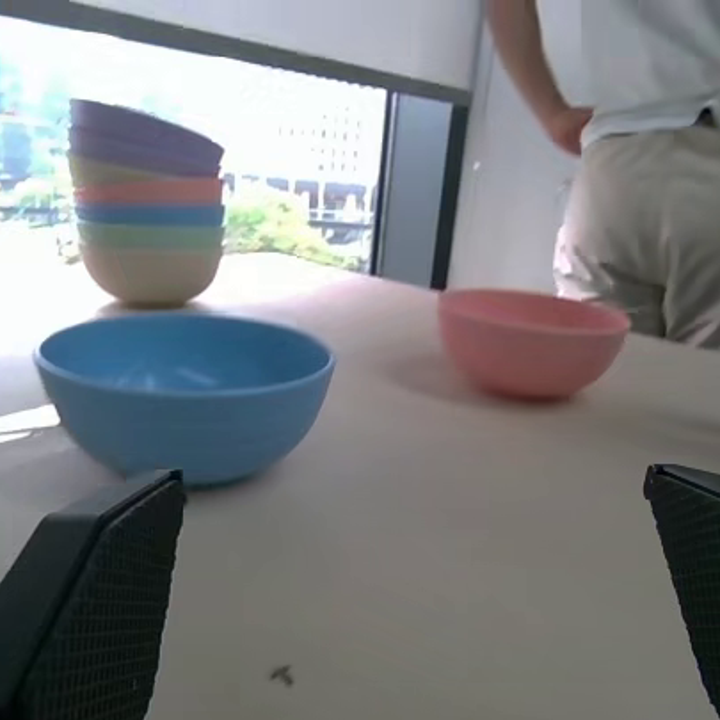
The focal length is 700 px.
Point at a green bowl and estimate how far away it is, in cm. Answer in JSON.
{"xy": [95, 235], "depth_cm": 58.3}
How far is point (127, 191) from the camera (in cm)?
56.5
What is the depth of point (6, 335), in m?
0.55
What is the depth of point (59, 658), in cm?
6.4
